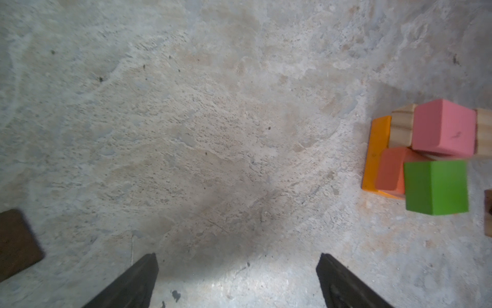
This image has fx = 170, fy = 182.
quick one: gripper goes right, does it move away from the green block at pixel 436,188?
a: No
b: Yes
a: No
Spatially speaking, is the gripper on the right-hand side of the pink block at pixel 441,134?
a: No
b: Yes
a: No
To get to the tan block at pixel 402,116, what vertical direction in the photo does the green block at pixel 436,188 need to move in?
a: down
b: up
b: up
